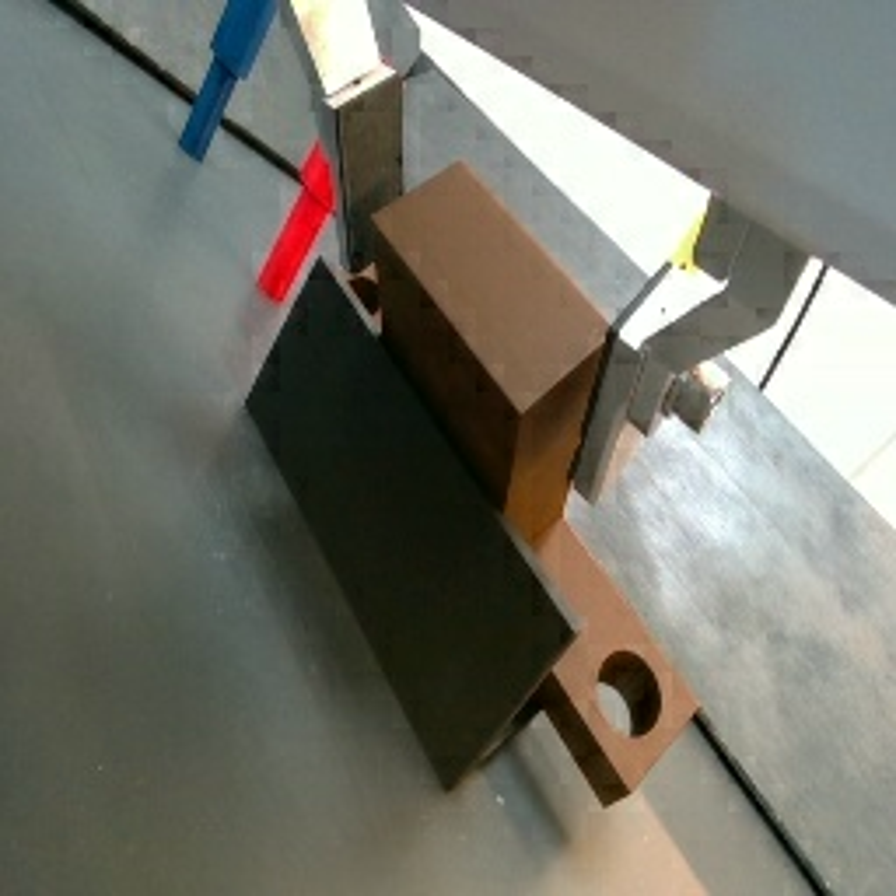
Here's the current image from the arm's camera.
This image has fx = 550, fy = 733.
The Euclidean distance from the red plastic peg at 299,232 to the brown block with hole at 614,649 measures 19.8 centimetres.
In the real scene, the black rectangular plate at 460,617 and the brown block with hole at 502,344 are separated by 5.6 centimetres, point to point.
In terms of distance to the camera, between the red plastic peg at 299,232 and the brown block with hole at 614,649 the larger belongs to the red plastic peg.
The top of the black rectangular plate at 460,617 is 4.6 centimetres above the table.
